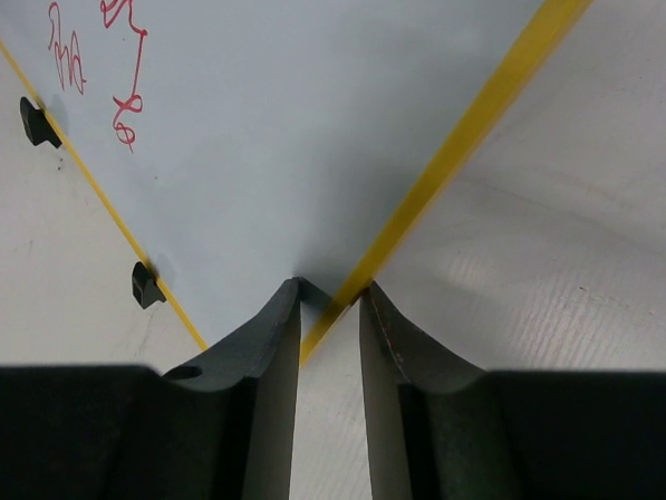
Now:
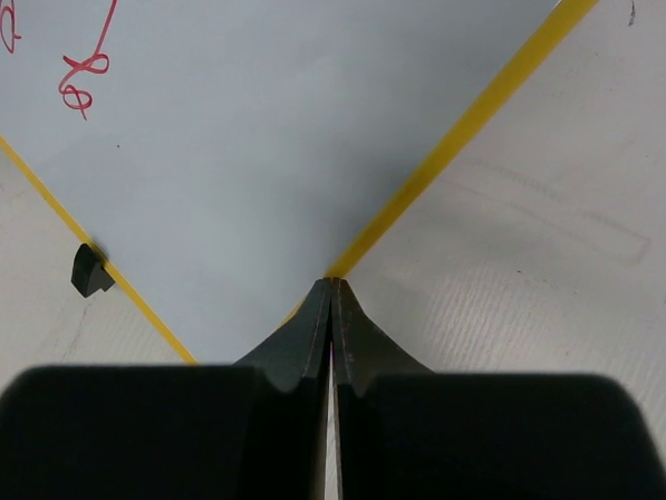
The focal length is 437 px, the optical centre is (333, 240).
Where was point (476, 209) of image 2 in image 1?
[533, 219]
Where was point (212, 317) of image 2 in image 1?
hidden
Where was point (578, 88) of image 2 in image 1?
[655, 81]
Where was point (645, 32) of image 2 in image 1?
out of view
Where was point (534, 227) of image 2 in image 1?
[600, 239]
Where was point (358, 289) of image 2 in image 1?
[405, 303]
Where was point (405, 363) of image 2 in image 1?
on the gripper
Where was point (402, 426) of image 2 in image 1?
on the gripper
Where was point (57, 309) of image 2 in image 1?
[129, 313]
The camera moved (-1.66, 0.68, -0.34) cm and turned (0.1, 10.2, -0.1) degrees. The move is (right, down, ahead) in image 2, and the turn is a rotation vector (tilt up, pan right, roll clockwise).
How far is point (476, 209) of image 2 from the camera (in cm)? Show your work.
In image 1: (533, 219)
Lens distortion: small
With the camera's turn undone = (533, 219) rotated by (-0.1, -10.2, 0.1) degrees = (445, 221)
Disparity in x = 445 - 476 = -31 px
Pixels from centre = 445 - 333 = 112 px
Depth = (focal length · move right - pixels from centre · move ahead) / disparity = (437 · (-1.66) - 112 · (-0.34)) / (-31) = (-725.42 - (-38.08)) / (-31) = -687.34 / (-31) = 22.2 cm
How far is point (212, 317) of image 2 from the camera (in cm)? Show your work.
In image 1: hidden, so can't triangulate
Depth by eye ≈ 19.9 cm
